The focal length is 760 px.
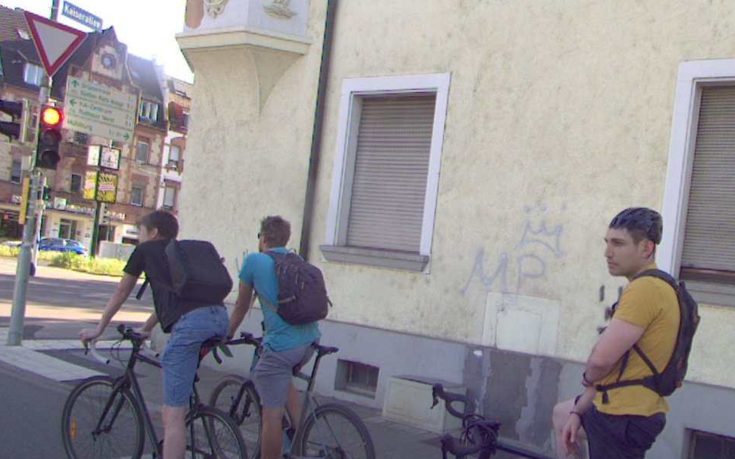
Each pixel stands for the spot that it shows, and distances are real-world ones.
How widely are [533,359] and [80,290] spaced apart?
2000cm

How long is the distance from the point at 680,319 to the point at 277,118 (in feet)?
24.1

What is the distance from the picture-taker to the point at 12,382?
8429 millimetres

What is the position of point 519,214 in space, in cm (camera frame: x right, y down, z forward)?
(153, -15, 750)

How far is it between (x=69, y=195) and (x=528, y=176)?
60188 mm

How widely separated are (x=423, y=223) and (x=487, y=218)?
85cm

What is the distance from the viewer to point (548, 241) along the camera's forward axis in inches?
287

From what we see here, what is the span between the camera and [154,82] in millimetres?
73186

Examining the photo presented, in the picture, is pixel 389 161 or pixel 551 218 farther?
pixel 389 161

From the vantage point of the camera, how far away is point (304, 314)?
5.01 m

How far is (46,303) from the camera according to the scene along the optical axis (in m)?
18.6

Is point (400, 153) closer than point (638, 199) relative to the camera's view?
No

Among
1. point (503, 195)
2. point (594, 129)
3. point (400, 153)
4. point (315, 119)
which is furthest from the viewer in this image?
point (315, 119)

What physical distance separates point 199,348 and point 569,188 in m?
4.15

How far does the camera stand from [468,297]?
7.78m

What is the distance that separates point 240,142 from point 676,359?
25.8 feet

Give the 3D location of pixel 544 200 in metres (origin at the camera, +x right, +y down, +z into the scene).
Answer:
(1.75, -0.28, 7.34)

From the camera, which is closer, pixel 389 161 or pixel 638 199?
pixel 638 199

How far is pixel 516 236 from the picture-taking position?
7495 mm

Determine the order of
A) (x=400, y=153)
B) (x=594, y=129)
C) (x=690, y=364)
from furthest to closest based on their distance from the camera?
(x=400, y=153)
(x=594, y=129)
(x=690, y=364)

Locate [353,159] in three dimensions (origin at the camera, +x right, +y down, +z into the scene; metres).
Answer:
(-0.14, -0.79, 9.10)

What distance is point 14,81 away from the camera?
60.6 meters

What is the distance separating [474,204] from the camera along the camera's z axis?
7.86 metres
